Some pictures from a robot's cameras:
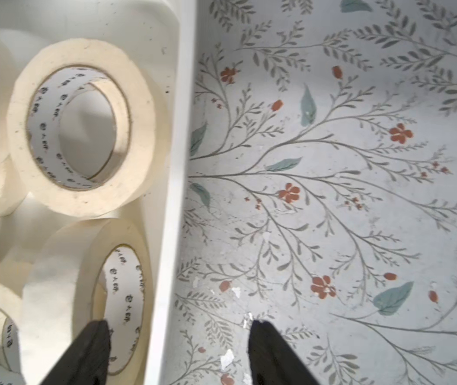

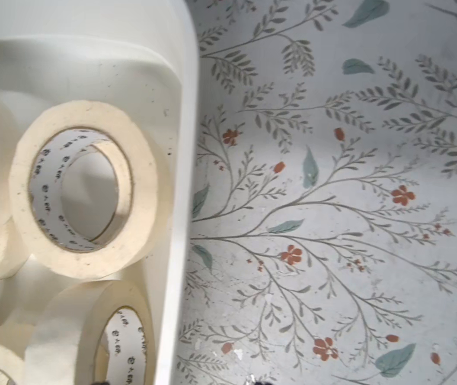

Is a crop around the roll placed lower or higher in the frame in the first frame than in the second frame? higher
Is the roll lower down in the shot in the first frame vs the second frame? no
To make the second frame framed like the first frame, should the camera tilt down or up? down
